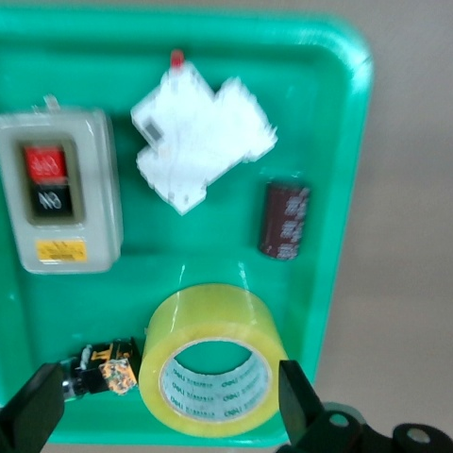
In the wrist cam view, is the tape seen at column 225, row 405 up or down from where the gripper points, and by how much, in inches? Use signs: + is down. +3.5
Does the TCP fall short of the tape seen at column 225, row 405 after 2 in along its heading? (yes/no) yes
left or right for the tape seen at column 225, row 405 right
